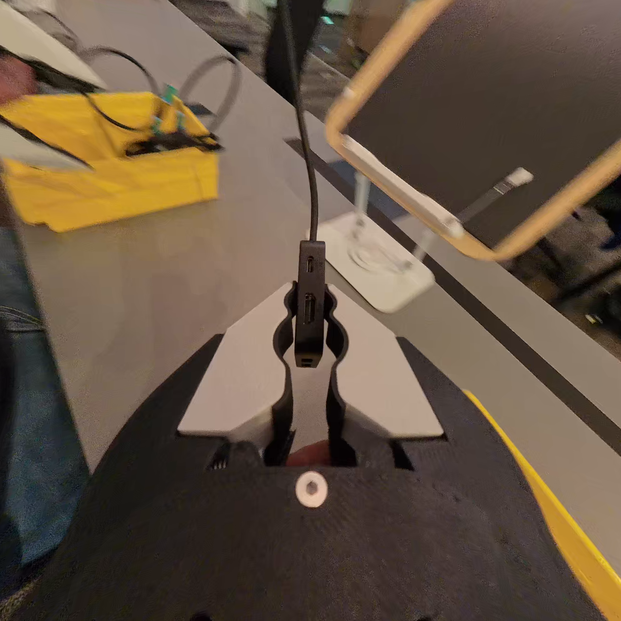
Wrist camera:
How far off is the point at (517, 250) from whoever took this picture? Report lengths in centimetres. Tell me briefly. Answer: I'd estimate 29.9 cm.
I need the actual distance from the point at (517, 250) to the point at (357, 12), not the on-screen one. Report lengths in centimetres. Tell me briefly. Answer: Close to 457.5 cm.
How far is the point at (178, 350) from where the picture was taken? Report lengths in centimetres. Tell me briefly. Answer: About 34.8 cm from the camera.
camera to the point at (209, 420) distance pls
Report lengths in centimetres. Tell me briefly. Answer: 6.6 cm from the camera.
Depth reading at the point at (357, 12)? Report lengths in centimetres. Tell me briefly. Answer: Maybe 316.6 cm.
